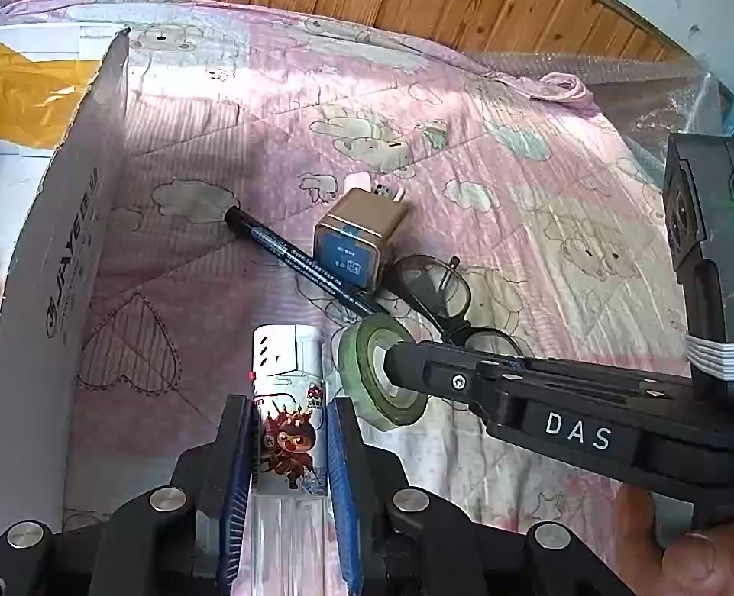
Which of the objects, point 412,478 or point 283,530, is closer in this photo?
point 283,530

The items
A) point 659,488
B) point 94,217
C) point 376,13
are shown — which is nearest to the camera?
point 659,488

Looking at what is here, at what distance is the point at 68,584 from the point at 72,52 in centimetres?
31.6

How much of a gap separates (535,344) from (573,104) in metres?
0.519

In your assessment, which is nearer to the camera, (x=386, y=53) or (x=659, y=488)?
(x=659, y=488)

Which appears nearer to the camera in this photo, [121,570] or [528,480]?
[121,570]

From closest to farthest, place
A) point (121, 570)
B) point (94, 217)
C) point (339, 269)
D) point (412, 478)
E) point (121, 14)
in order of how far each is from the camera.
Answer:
point (121, 570) < point (94, 217) < point (412, 478) < point (339, 269) < point (121, 14)

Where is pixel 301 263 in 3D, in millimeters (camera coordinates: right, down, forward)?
(-44, -23, 315)

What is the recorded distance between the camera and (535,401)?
4.97 inches

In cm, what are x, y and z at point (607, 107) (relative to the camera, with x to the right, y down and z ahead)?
(48.3, -35.7, 77.6)

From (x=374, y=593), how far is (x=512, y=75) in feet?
2.633

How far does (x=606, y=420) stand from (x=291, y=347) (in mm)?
87

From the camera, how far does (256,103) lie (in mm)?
429

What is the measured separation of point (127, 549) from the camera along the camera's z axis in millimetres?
60

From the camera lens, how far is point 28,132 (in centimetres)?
27.5

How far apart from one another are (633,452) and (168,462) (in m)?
0.211

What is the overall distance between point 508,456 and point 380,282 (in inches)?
5.93

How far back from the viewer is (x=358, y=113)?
0.478 m

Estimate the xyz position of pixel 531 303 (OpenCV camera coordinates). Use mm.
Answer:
(143, 5, 392)

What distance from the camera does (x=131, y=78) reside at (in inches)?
15.52

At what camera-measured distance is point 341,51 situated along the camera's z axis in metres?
0.568

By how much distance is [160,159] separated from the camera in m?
0.342

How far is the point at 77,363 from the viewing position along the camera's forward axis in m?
0.221
